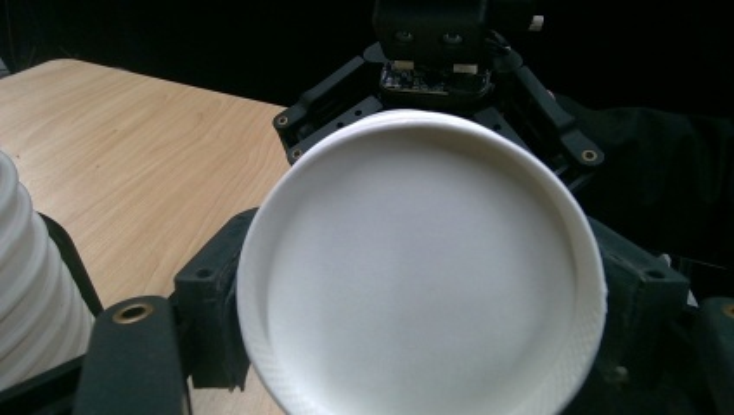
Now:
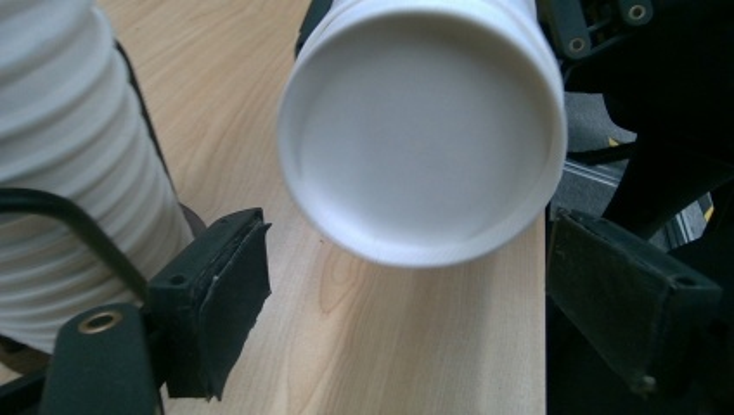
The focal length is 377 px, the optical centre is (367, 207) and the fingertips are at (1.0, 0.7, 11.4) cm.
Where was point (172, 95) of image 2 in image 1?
[126, 230]
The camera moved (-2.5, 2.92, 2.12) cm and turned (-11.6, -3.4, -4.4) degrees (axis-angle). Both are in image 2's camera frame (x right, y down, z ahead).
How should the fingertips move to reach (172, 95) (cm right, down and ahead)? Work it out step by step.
Match in image 1: (126, 230)
Lens distortion: small
Without the rotation = (126, 230) rotated by (11.6, 3.4, 4.4) degrees = (155, 136)
Parallax in y = 136 − 95 = 41 px
Pixels from centre = 136 − 207 = -71 px
Depth = (focal length × move down − pixels from centre × move ahead) ÷ parallax = (377 × 2.92 − (-71) × 2.12) ÷ 41 = (1100.84 − (-150.52)) ÷ 41 = 1251.36 ÷ 41 = 30.5 cm
Right of the camera ≈ -15.9 cm
Down from the camera ≈ -9.2 cm
From the fingertips = (right, down, depth) − fingertips = (-15.9, -9.2, 30.5) − (1.0, 0.7, 11.4) = (-16.9, -9.9, 19.1) cm
If I closed now, would that point be between the fingertips? no
